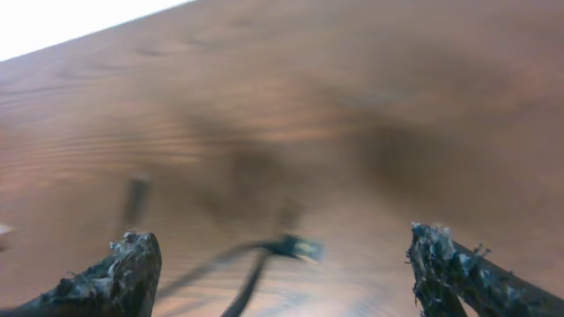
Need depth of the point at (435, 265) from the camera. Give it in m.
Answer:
roughly 0.080 m
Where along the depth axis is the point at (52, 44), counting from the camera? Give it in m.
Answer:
roughly 0.643 m
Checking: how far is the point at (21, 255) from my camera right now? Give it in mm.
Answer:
roughly 438 mm
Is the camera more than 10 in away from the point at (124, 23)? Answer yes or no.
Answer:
yes
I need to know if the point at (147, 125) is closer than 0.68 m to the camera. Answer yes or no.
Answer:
yes
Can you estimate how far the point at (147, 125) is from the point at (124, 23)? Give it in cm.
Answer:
roughly 28.3 cm
